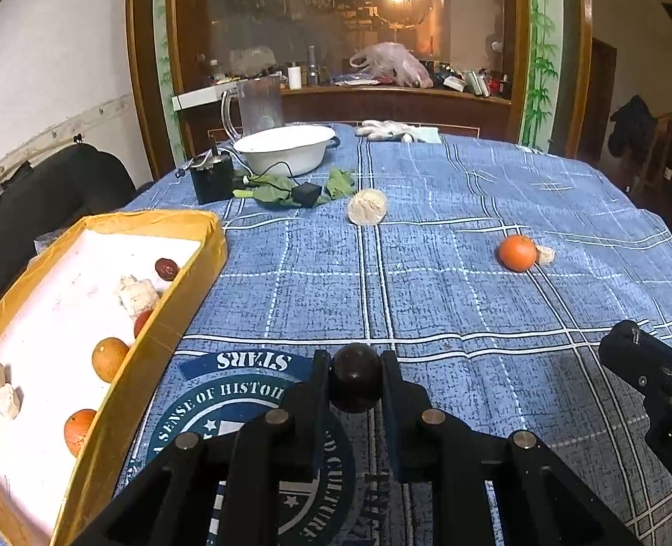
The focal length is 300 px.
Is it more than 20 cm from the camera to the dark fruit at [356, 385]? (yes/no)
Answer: No.
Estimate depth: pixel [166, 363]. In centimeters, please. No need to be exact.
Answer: ~18 cm.
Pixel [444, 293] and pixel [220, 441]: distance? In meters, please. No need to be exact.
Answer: ~0.19 m.
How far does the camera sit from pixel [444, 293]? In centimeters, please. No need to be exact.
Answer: ~22 cm.
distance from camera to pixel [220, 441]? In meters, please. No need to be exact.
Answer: ~0.07 m.
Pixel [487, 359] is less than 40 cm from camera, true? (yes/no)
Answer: Yes.
